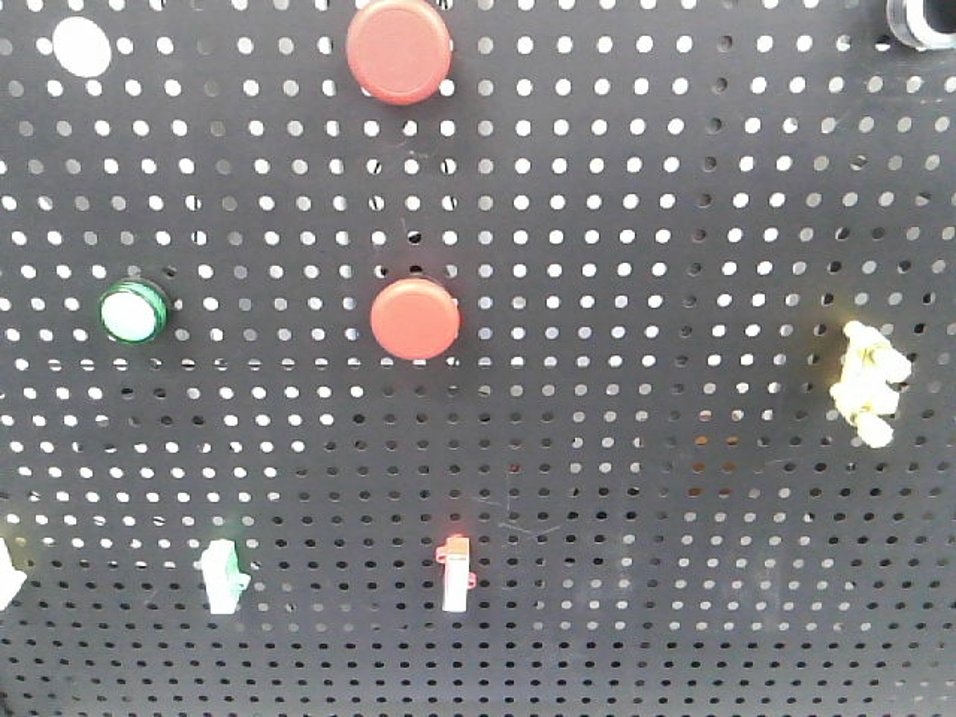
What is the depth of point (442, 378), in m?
0.36
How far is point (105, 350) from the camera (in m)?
0.35
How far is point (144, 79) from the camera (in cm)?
29.8
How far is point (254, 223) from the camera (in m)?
0.32
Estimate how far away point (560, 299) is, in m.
0.34
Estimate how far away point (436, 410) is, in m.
0.37
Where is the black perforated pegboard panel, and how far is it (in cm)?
(359, 357), 35.3 cm
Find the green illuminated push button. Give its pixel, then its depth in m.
(130, 312), 0.329 m
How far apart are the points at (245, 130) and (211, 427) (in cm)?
15.0
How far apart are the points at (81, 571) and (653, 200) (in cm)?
36.7
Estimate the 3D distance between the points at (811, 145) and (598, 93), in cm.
9.5
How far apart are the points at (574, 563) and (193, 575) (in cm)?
21.5
